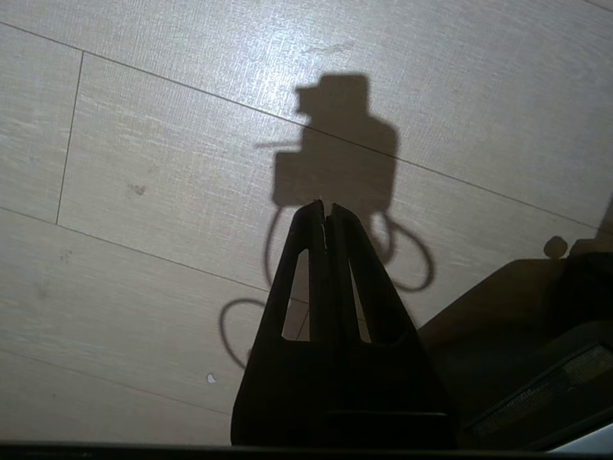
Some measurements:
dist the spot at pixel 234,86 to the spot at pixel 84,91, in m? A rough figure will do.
I get 0.16 m.

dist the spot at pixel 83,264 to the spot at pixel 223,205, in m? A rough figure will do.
I get 0.19 m.

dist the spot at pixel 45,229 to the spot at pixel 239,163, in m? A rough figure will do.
I get 0.25 m.

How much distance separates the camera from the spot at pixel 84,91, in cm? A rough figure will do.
43 cm or so.

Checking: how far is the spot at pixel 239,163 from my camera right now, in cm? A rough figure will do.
It's roughly 45 cm from the lens.

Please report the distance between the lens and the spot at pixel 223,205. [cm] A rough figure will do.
I'd estimate 47 cm.

